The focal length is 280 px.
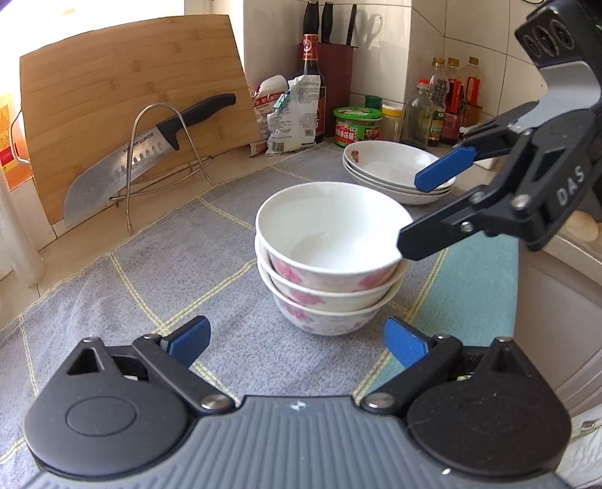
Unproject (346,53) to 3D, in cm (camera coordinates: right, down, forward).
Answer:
(11.0, -45.3, 51.6)

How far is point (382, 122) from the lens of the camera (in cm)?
55.4

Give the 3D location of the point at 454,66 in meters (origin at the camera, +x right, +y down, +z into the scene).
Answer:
(0.423, -0.503, 0.547)

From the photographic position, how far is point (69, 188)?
0.254 meters

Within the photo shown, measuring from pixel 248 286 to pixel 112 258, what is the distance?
0.173 meters

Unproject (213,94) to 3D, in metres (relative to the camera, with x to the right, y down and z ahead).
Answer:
(-0.130, -0.242, 0.369)

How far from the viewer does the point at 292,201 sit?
0.724ft

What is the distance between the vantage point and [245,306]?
0.786 feet

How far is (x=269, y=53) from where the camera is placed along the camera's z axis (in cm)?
49.8

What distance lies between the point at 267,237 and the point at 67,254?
303 mm

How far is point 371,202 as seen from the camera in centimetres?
22.0

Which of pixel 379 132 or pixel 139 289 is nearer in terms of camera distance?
pixel 139 289

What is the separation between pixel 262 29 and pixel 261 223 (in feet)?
1.709

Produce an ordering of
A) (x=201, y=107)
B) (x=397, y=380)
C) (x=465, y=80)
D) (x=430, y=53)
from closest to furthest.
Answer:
(x=397, y=380) < (x=201, y=107) < (x=430, y=53) < (x=465, y=80)

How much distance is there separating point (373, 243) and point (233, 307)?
5.15 inches

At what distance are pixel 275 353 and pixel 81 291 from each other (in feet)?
0.725

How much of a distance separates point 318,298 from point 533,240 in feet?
0.390

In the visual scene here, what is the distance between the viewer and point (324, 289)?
0.516 feet

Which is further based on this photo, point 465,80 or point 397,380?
point 465,80

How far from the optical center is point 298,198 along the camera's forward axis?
223mm

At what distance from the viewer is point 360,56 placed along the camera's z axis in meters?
0.548

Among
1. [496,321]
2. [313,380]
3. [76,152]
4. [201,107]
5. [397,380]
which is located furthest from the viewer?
[201,107]
